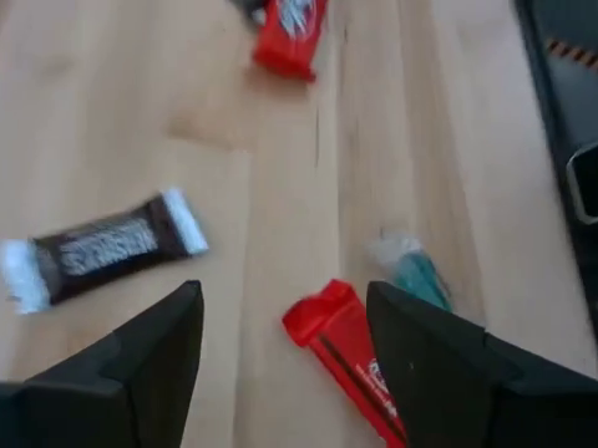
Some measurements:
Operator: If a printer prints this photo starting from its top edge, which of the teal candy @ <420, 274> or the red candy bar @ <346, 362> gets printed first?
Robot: the teal candy
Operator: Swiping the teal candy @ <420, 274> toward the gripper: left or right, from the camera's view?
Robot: left
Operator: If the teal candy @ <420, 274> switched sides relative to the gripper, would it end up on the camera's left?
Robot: yes
